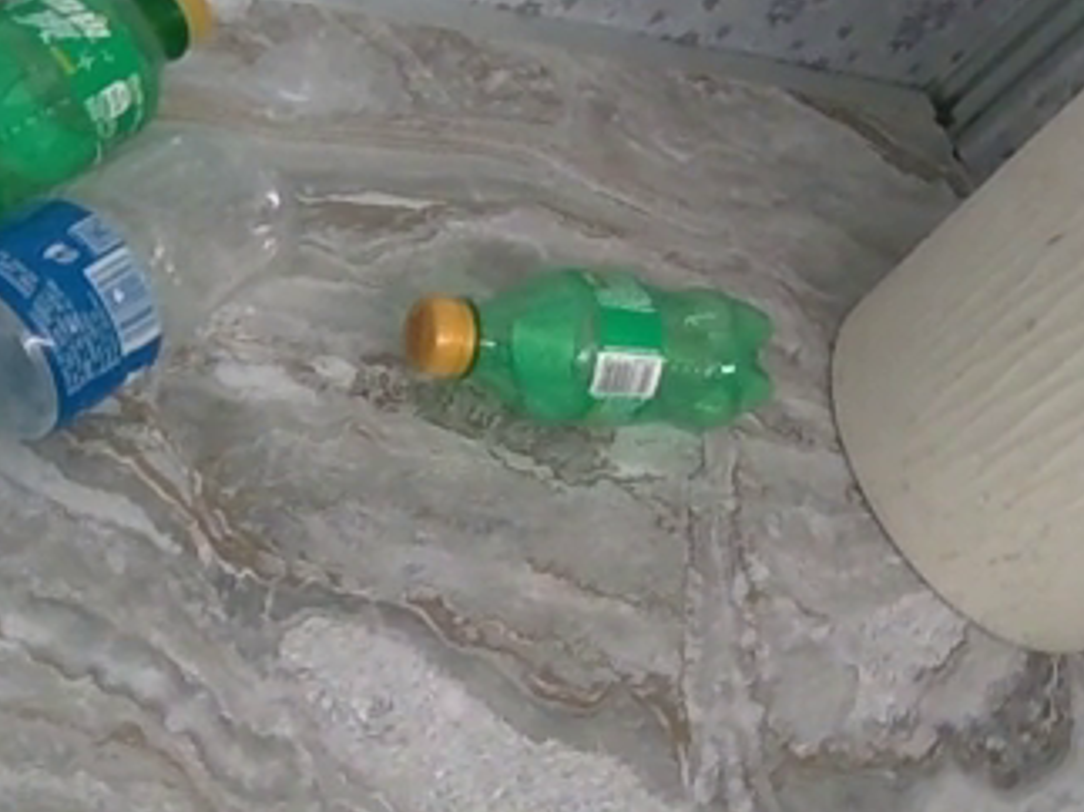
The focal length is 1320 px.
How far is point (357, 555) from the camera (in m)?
0.47
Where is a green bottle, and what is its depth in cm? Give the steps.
Location: (575, 350)
Edge pixels: (585, 420), (594, 273)
Apparent size = sqrt((594 - 585)**2 + (420 - 273)**2) = 147 px
Physical size ~ 5.8 cm
Depth = focal length * physical size / apparent size = 1320 * 5.8 / 147 = 52.1 cm
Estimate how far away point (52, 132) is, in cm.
42.7
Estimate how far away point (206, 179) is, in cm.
43.6
